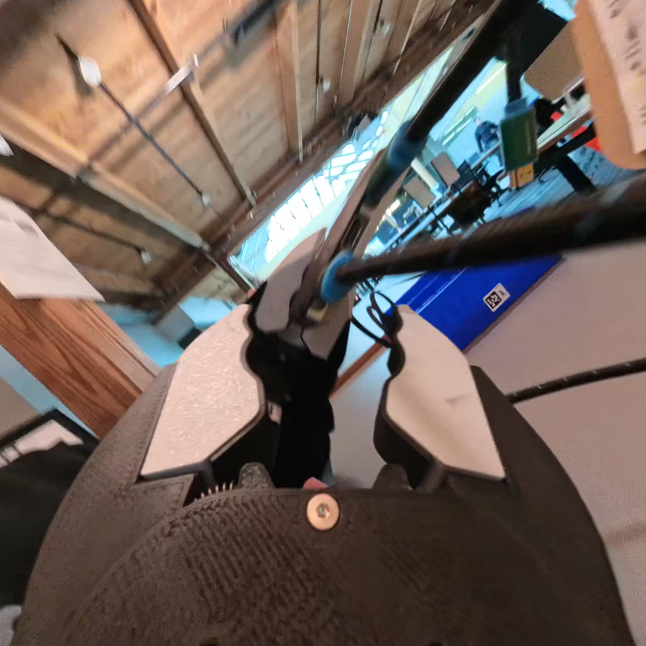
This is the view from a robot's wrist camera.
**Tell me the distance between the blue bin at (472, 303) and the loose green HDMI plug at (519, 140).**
Just about 30 cm.

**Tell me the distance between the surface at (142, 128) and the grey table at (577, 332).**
Just about 372 cm.

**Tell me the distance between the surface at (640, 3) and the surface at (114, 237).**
Just about 462 cm.

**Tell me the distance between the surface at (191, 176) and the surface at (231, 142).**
Just about 75 cm.

